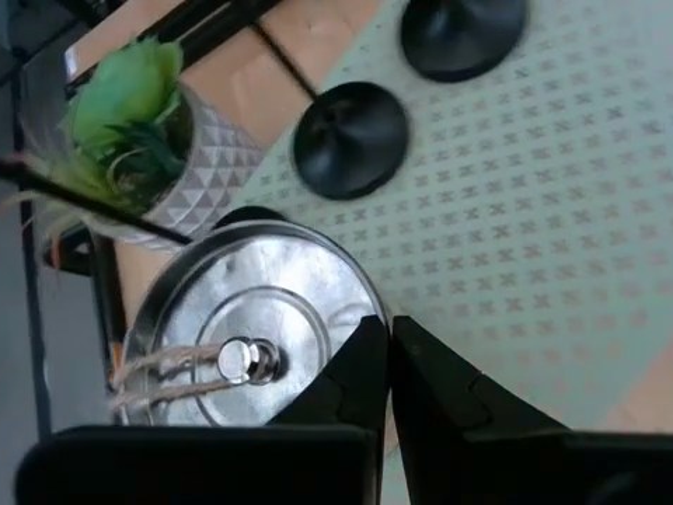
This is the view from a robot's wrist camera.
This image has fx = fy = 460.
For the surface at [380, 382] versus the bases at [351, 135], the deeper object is the bases at [351, 135].
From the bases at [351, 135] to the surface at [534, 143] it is 88 millimetres.
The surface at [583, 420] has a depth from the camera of 174 millimetres.
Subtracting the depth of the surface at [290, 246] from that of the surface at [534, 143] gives 74 millimetres.
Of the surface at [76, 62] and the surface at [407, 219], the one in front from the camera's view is the surface at [407, 219].
